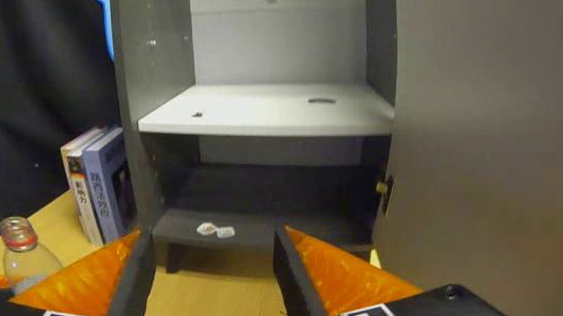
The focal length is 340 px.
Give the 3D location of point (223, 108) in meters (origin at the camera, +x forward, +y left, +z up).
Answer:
(0.466, 0.082, 0.078)

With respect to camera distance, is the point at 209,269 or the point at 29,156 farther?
the point at 29,156

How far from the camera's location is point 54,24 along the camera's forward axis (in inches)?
28.06

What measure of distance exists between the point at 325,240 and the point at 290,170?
227 mm

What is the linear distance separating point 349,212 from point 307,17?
40.2 centimetres

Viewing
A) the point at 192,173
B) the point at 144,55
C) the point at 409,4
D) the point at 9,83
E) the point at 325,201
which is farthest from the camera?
the point at 9,83

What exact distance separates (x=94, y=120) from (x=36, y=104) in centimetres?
22.9

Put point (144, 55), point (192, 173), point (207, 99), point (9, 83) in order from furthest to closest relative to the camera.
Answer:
point (9, 83) → point (192, 173) → point (207, 99) → point (144, 55)

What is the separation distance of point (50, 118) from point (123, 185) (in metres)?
0.49

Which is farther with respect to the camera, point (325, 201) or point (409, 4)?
point (325, 201)

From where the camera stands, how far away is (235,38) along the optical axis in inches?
23.32

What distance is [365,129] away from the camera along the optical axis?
400 mm

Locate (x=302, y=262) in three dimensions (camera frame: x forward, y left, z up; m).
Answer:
(0.127, -0.010, -0.047)

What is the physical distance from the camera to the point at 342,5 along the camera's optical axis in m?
0.56

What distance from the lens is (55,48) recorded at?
2.399 ft

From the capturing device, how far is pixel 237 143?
695 millimetres

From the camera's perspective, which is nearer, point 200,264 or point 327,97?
point 327,97

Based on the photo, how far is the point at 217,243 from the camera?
500mm

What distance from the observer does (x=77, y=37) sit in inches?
28.83

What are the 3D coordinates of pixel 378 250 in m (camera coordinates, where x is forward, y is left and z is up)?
(0.459, -0.143, -0.156)

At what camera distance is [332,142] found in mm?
683

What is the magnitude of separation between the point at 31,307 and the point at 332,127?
0.36 metres

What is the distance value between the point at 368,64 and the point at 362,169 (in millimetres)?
236
